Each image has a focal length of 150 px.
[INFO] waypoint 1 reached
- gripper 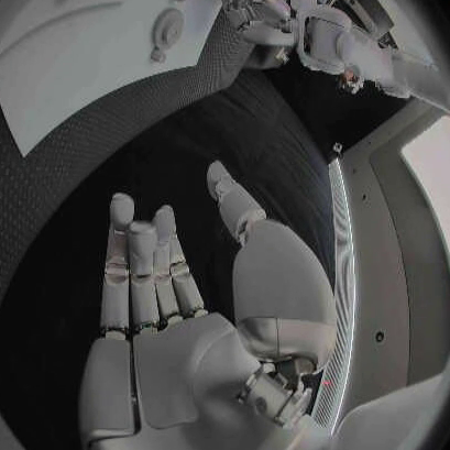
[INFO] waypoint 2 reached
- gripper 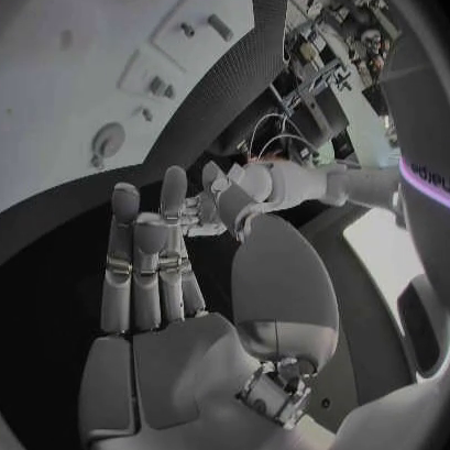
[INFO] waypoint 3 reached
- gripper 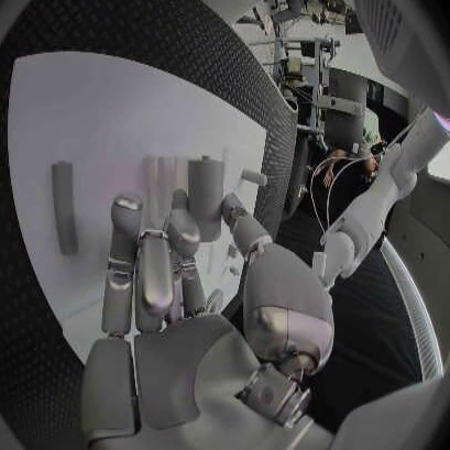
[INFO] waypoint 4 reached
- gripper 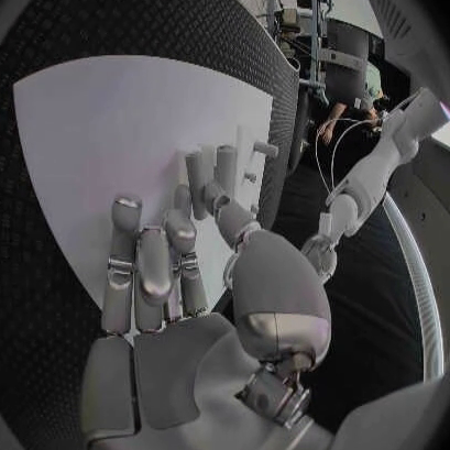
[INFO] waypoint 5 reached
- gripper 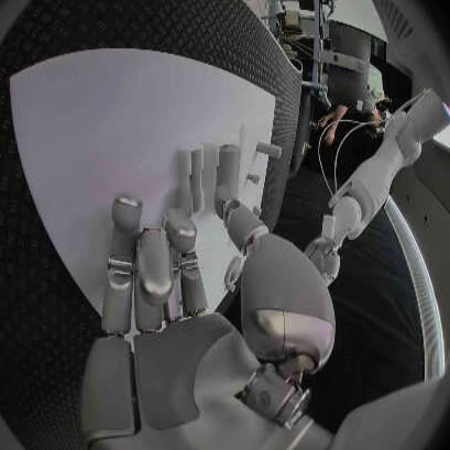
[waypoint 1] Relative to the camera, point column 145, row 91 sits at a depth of 220 mm.
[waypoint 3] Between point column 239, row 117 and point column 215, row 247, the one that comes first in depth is point column 239, row 117.
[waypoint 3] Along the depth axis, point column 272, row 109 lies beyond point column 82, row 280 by 233 mm.
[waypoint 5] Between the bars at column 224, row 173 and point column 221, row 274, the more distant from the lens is point column 221, row 274.
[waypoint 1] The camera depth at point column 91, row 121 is 148 mm.
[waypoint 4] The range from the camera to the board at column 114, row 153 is 77 mm.
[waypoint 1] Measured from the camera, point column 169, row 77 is 250 mm away.
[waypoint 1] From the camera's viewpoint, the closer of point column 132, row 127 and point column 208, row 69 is point column 132, row 127.
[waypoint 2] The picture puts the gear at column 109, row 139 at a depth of 178 mm.
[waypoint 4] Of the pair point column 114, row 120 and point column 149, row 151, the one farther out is point column 149, row 151.
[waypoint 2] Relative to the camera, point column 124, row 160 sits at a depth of 276 mm.
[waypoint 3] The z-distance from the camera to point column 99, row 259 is 97 mm.
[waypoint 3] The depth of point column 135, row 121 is 96 mm.
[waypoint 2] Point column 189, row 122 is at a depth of 400 mm.
